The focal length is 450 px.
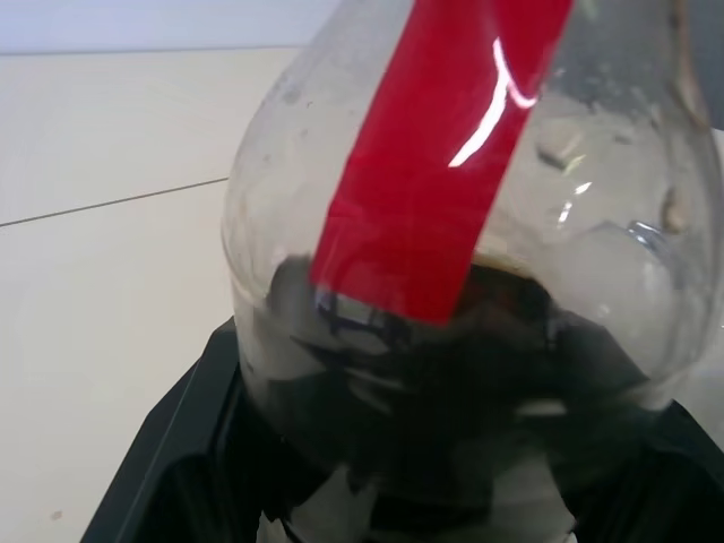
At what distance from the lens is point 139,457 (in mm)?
60

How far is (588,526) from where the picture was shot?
0.071 metres

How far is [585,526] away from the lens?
7.1cm

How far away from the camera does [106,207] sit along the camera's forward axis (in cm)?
24.6

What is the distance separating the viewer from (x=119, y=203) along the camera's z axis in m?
0.250

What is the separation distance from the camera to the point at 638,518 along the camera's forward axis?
0.066m

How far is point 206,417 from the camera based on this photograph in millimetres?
61
